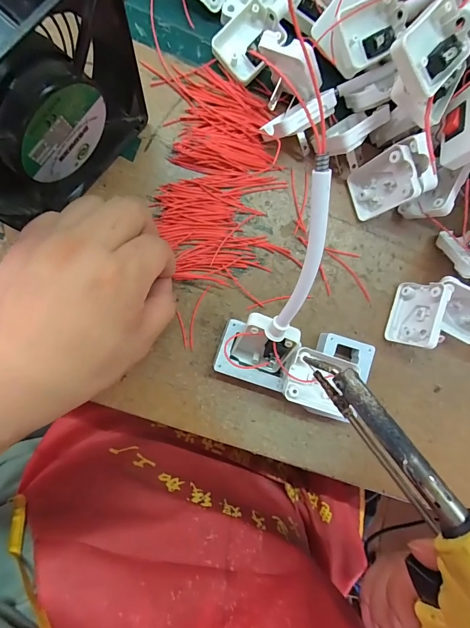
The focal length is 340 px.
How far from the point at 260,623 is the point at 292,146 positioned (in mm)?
324

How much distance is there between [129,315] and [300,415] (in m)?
0.162

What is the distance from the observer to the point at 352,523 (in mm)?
368

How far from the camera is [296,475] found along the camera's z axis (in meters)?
0.370

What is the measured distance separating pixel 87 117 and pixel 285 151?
0.144 metres

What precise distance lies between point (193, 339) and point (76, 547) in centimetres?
15.5

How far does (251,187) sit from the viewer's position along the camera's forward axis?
0.860 feet

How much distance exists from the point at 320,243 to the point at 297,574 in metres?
0.239

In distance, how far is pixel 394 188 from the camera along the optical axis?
0.820ft

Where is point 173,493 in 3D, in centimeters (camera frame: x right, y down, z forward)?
(-5.1, 14.7, 27.8)

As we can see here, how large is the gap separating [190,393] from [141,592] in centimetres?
12.4

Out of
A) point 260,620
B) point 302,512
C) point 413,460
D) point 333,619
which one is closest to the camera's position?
point 413,460

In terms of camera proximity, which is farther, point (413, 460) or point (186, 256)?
point (186, 256)

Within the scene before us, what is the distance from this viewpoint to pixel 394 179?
0.810ft

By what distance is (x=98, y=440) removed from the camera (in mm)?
331

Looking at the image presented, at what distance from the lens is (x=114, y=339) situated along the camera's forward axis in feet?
0.557

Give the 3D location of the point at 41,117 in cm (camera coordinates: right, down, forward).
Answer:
(-9.4, -9.6, 16.5)

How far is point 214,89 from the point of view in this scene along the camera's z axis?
258mm

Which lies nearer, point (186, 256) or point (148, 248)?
point (148, 248)

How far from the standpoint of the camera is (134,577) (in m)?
0.216

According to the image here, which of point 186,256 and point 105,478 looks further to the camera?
point 105,478

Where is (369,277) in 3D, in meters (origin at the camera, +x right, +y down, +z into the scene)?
(0.109, -0.030, 0.274)

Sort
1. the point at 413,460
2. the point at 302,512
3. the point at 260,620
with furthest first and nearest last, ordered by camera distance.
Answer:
the point at 302,512
the point at 260,620
the point at 413,460
